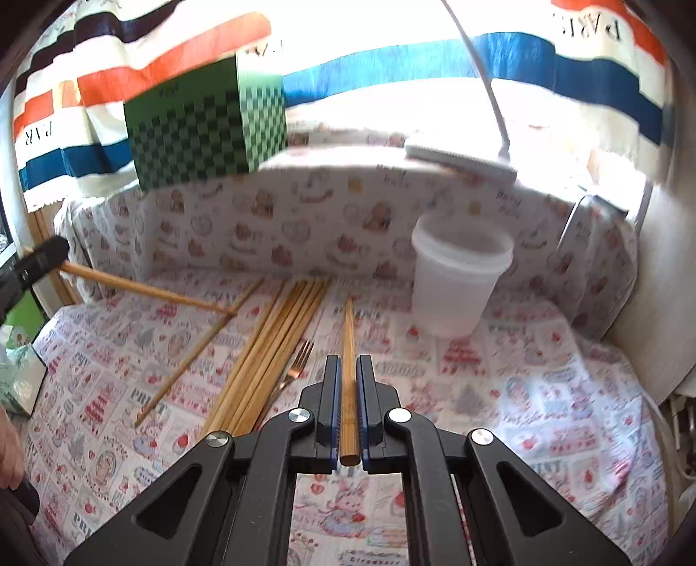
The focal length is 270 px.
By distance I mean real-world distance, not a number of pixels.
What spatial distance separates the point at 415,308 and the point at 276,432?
0.23 m

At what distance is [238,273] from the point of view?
0.35 metres

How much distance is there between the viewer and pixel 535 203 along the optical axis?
0.776 ft

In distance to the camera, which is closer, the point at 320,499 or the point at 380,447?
the point at 380,447

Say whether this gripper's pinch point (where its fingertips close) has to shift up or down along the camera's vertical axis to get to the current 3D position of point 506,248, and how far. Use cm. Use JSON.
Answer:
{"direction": "up", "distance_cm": 7.8}

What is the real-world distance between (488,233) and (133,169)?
1.725ft

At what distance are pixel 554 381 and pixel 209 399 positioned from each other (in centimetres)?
33.5

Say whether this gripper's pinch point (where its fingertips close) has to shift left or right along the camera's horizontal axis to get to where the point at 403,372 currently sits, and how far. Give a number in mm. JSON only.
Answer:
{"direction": "right", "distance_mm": 49}

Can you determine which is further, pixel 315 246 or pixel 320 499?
pixel 315 246

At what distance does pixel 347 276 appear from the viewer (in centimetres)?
34.0

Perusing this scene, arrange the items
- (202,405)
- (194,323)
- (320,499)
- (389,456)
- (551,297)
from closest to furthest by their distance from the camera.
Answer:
(389,456)
(320,499)
(202,405)
(194,323)
(551,297)

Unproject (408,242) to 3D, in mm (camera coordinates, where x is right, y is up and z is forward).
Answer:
(70, 59, 299)

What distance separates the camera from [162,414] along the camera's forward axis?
181 millimetres

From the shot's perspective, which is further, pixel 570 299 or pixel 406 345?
pixel 570 299

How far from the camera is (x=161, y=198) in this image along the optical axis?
11.24 inches

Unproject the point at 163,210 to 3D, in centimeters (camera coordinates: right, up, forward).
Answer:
(-26.0, 11.7, 29.9)

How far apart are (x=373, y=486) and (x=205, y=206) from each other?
34.4 cm

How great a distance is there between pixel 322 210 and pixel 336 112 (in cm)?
16.1

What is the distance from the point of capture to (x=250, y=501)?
4.4 cm

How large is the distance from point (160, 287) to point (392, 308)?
1.097 feet

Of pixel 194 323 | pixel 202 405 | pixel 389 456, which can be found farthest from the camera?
pixel 194 323

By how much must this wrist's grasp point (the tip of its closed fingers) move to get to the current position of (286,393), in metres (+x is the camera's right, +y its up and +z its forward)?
(-0.053, -0.049, 0.084)

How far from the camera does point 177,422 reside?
0.18 meters

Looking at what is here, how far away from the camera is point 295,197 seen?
0.916ft

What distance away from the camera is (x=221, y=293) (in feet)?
1.05

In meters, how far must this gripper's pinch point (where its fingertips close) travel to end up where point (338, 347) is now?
0.12

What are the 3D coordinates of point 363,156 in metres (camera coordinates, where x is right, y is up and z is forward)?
(0.018, 0.154, 0.272)
